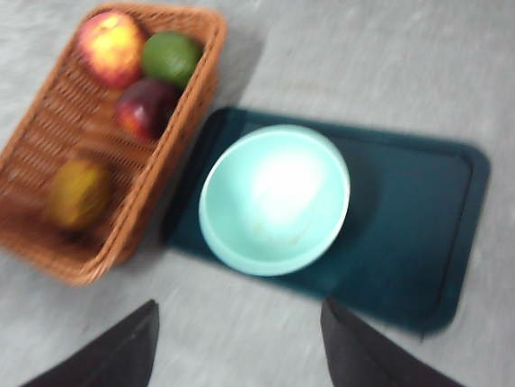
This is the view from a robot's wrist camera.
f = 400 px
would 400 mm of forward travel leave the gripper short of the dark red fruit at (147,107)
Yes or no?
no
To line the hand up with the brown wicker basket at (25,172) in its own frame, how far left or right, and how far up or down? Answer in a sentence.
The alignment correction needed for the brown wicker basket at (25,172) in the tool frame is 23.5 cm to the left and 4.7 cm down.
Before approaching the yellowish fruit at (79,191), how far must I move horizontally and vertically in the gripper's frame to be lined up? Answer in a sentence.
To center the yellowish fruit at (79,191) on the tool axis, the gripper moves 15.4 cm to the left and 4.9 cm down.
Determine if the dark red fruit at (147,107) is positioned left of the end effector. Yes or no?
yes
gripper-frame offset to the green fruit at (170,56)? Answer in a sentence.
In the end effector's own frame, reaching the green fruit at (170,56) takes a move of 6.9 cm to the left, 7.3 cm up and 33.6 cm forward.
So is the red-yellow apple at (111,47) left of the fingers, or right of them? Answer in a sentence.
Relative to the end effector, the red-yellow apple at (111,47) falls on the left.
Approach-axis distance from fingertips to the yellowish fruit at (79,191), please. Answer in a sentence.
The gripper's remaining advance to be level with the yellowish fruit at (79,191) is 27.1 cm.
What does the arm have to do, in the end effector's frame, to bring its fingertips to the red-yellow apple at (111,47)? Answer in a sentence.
The hand-frame displacement from the fingertips to the red-yellow apple at (111,47) is 13.4 cm to the left, 8.1 cm up and 36.2 cm forward.
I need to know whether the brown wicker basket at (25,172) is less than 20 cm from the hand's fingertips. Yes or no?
no
